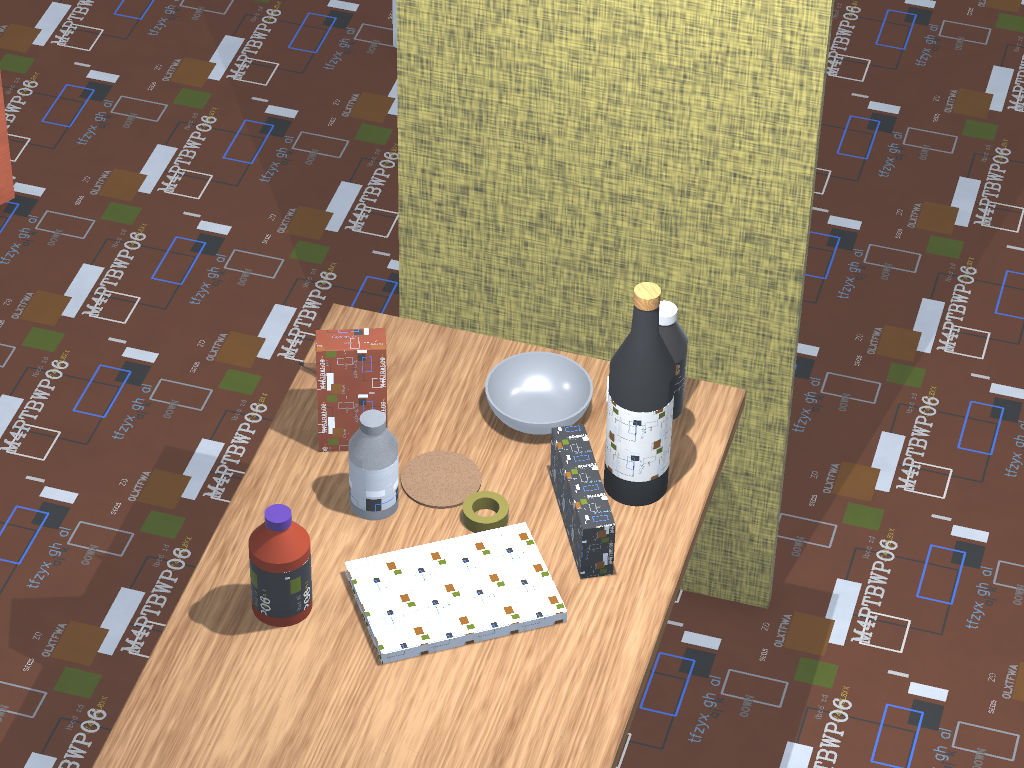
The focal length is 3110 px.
### Estimate how far from the lens the bowl at <538, 391> is.
12.4 feet

### How far is the surface at <32, 610> from me, looking through this camera?
14.6 feet

### Determine whether the box at <582, 501> is located at a distance greater than 29 feet from the camera. Answer yes or no.
no

